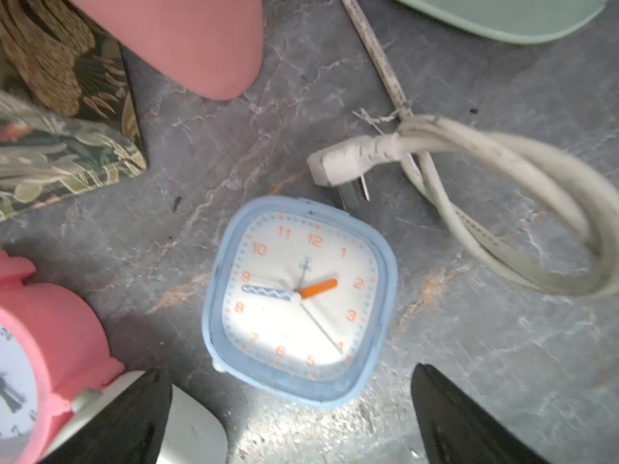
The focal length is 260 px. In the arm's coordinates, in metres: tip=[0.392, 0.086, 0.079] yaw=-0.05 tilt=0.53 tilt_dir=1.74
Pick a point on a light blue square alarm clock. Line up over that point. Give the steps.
Light blue square alarm clock: at (301, 301)
Going straight down, the gripper lands at: (302, 338)
Error right in the picture ≈ -0.001 m
Error up in the picture ≈ 0.018 m
Picture right, in the arm's axes = (cos(yaw), sin(yaw)) = (cos(-0.05), sin(-0.05)) = (0.999, -0.050)
Picture up, in the arm's axes = (-sin(yaw), cos(yaw)) = (0.050, 0.999)
Move = error right × picture right + error up × picture up = -0.001 × (0.999, -0.050) + 0.018 × (0.050, 0.999) = (0.000, 0.018) m
New position = tip + move = (0.392, 0.086) + (0.000, 0.018) = (0.392, 0.104) m
Distance to move = √(0.000² + 0.018²) = 0.018 m
Lined up already (within 0.02 m)? 0.018 < 0.02, so yes
